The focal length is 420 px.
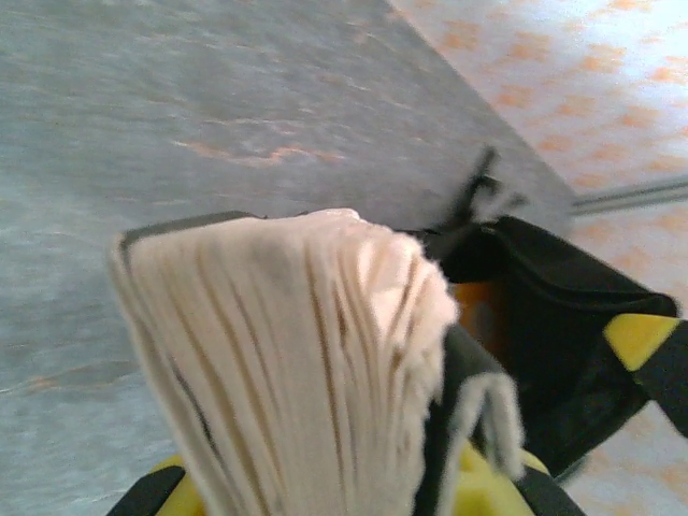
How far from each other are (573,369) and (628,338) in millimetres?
46

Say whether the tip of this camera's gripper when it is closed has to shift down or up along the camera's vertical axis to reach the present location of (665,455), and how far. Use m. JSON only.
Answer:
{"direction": "down", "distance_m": 0.262}

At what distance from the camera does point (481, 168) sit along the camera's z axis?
2.083 feet

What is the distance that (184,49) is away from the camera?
358mm

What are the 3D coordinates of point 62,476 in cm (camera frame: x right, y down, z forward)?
(-18.3, 14.5, 27.8)

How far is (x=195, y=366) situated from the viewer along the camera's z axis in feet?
0.208

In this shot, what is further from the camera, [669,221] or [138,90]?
[669,221]

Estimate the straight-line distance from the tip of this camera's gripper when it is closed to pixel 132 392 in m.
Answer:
0.272

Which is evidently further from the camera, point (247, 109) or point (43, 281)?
point (247, 109)

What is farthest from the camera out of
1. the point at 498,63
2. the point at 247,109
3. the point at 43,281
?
the point at 498,63

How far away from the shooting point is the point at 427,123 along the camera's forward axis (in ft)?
1.855

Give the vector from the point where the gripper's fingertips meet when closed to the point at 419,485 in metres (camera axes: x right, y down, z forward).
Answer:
(0.010, -0.003, -0.036)

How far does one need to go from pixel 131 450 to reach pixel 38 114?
246 millimetres

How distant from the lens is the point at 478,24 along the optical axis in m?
0.549

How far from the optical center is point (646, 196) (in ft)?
2.548

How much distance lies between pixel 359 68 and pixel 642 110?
0.448 metres

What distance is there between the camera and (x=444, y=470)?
0.061 metres

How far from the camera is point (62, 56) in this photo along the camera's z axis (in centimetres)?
30.0

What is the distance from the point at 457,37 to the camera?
1.885ft

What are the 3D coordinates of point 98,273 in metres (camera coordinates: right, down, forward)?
(-0.173, 0.010, 0.302)

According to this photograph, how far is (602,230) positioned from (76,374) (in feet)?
2.969

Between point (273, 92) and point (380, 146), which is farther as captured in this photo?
point (380, 146)

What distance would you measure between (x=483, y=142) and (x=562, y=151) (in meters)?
0.202

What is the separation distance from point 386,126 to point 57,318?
39.3 cm

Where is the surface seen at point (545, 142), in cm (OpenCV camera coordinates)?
(36.3, -20.5, 73.8)

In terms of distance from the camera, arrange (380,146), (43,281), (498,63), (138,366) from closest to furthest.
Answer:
1. (43,281)
2. (138,366)
3. (380,146)
4. (498,63)

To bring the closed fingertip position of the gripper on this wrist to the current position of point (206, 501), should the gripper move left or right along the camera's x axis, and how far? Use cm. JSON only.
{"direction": "left", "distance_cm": 1.9}
